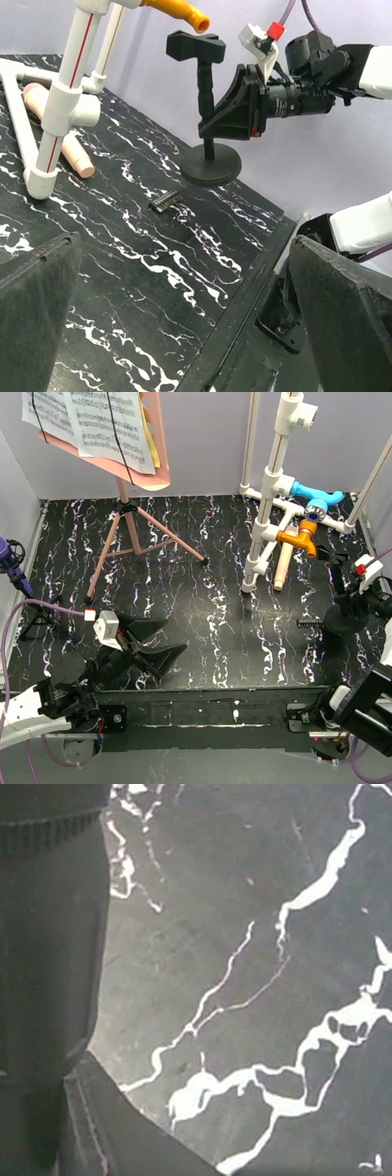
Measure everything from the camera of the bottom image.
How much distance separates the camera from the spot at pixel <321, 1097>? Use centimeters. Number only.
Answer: 30.3
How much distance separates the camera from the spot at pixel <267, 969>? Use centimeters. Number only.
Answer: 30.6
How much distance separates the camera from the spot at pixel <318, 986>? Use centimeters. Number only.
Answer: 31.1
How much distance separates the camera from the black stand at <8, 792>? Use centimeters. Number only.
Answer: 7.7
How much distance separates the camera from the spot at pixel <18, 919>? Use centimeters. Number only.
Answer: 8.6
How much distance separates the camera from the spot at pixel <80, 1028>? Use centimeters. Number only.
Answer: 10.5
